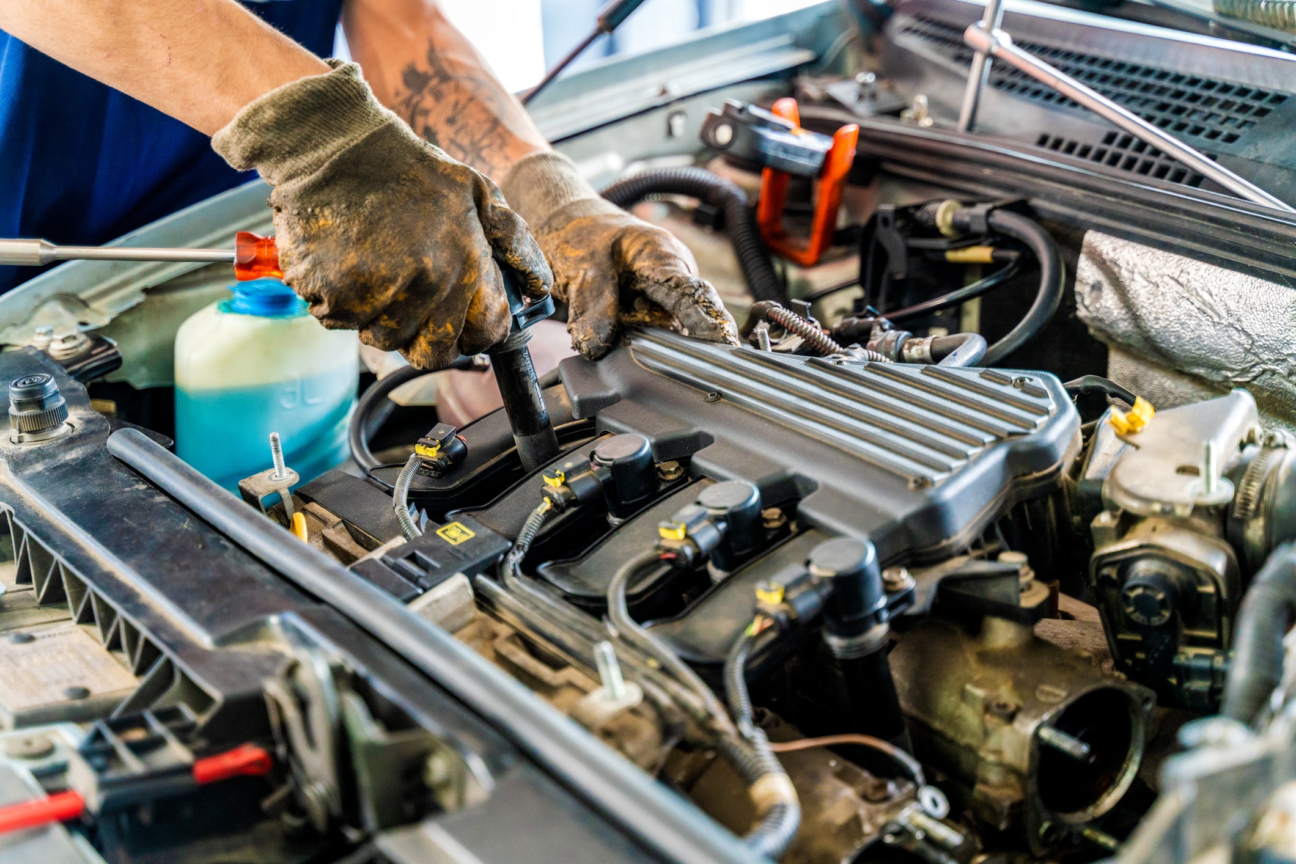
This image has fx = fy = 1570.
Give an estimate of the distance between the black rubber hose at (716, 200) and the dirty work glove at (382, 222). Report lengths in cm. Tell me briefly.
That's roughly 58.1 centimetres.
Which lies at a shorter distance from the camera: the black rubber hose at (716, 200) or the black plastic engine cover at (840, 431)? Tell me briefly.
It looks like the black plastic engine cover is nearer.
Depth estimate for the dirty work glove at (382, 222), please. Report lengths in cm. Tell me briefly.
102.4 centimetres from the camera.
